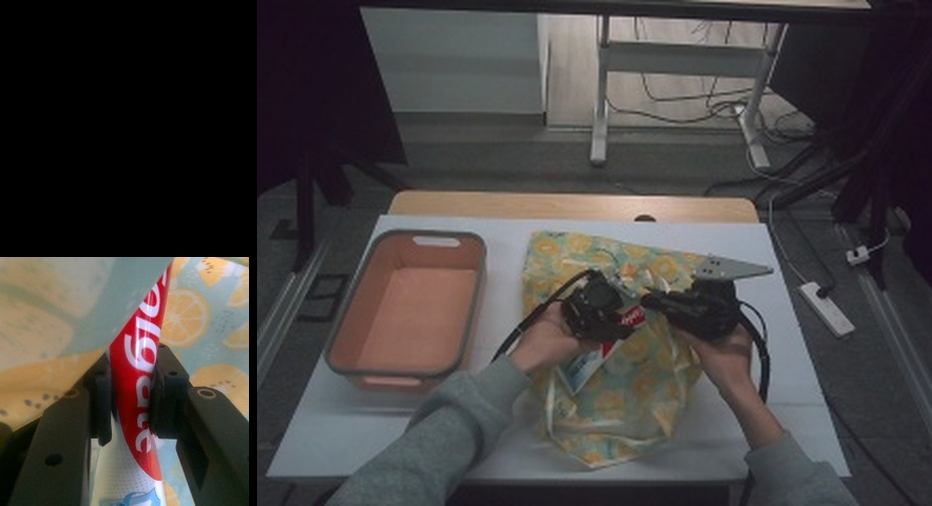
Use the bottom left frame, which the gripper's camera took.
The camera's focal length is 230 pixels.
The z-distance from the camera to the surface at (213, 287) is 19.4 centimetres.
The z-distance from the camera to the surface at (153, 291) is 9.0 centimetres.
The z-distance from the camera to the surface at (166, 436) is 9.3 centimetres.
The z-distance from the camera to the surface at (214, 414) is 7.1 centimetres.
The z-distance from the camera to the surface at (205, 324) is 18.5 centimetres.
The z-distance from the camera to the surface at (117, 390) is 9.5 centimetres.
